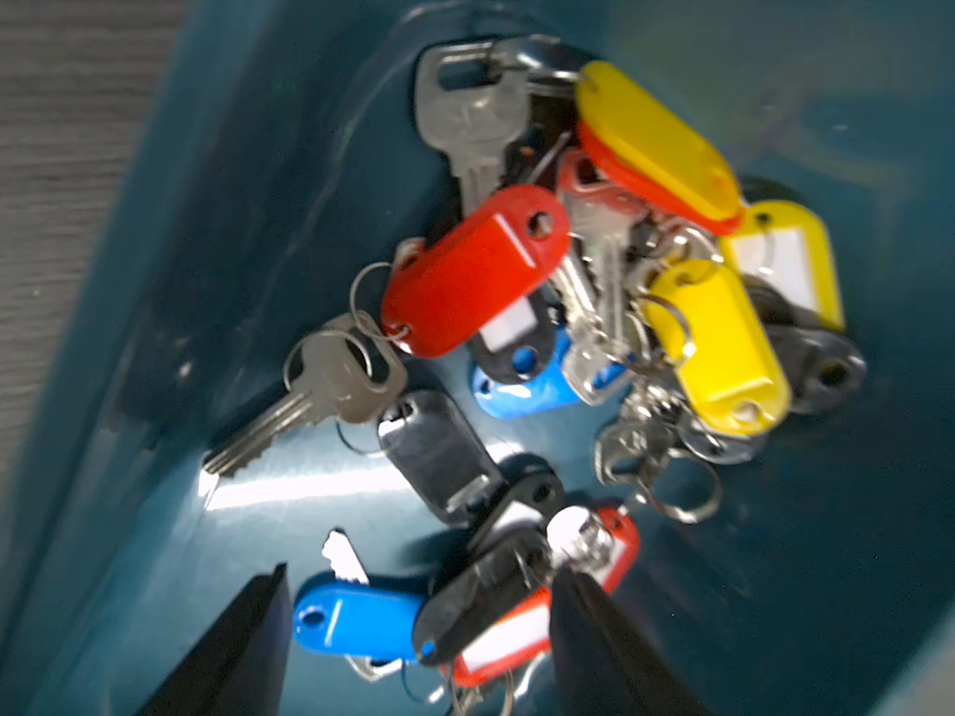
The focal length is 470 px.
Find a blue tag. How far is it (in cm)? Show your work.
Position in the image: (354, 619)
Edge pixels: (351, 656), (363, 584)
Span in pixels = √((363 − 351)² + (656 − 584)²) = 73 px
Physical span ≈ 2.1 cm
Depth = focal length × physical span ÷ span in pixels = 470 × 2.1 ÷ 73 = 13.5 cm
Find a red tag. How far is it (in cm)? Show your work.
Position in the image: (463, 279)
Edge pixels: (391, 333), (562, 205)
Span in pixels = √((562 − 391)² + (333 − 205)²) = 214 px
Physical span ≈ 4.5 cm
Depth = focal length × physical span ÷ span in pixels = 470 × 4.5 ÷ 214 = 9.9 cm
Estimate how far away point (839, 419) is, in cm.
12.1
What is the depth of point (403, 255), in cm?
10.9
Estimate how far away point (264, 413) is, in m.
0.113
